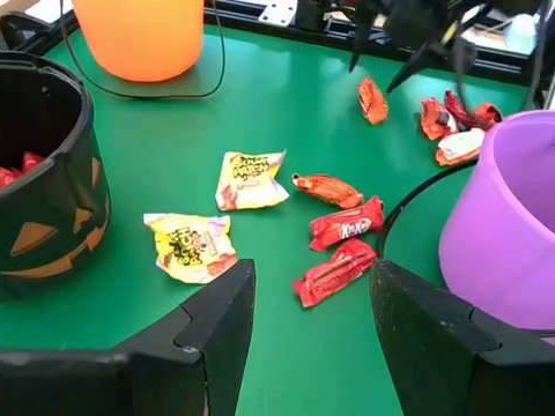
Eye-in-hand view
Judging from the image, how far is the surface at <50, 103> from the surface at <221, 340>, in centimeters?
32 centimeters
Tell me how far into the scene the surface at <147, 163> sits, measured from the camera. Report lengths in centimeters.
41 centimeters
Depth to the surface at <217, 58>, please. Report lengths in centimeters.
56 centimeters
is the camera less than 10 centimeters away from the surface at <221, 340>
yes
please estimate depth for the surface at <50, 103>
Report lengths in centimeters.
31 centimeters
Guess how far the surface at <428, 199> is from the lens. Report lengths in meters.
0.42 meters
